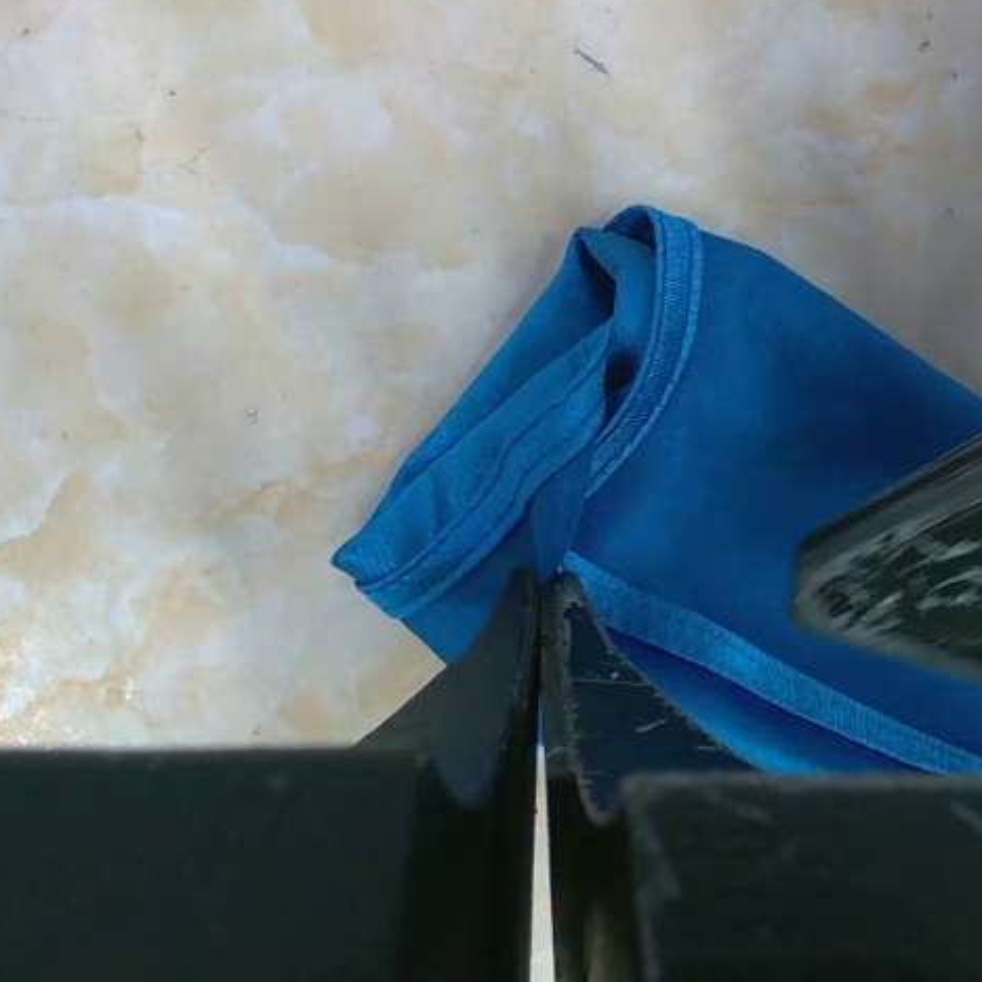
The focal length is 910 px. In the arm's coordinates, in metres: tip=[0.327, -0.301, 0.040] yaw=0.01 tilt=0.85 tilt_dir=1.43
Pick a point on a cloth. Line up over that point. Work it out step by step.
Cloth: at (694, 408)
Where the gripper would land: (523, 575)
Error right in the picture ≈ 0.030 m
Error up in the picture ≈ 0.032 m
Picture right, in the arm's axes = (cos(yaw), sin(yaw)) = (cos(0.01), sin(0.01)) = (1.000, 0.010)
Picture up, in the arm's axes = (-sin(yaw), cos(yaw)) = (-0.010, 1.000)
Move = error right × picture right + error up × picture up = 0.030 × (1.000, 0.010) + 0.032 × (-0.010, 1.000) = (0.030, 0.032) m
Target = tip + move = (0.327, -0.301) + (0.030, 0.032) = (0.357, -0.269) m
Distance to move = √(0.030² + 0.032²) = 0.044 m
Already lined up (within 0.02 m)? 0.044 ≥ 0.02, so no
